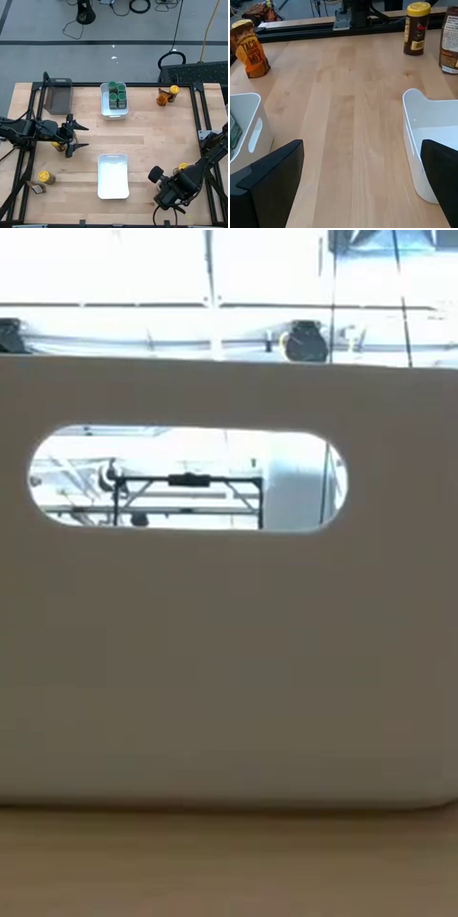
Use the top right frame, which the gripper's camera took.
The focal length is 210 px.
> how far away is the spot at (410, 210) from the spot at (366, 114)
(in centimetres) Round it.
18
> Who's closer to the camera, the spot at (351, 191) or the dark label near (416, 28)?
spot at (351, 191)
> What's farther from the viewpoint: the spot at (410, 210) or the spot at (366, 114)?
spot at (366, 114)
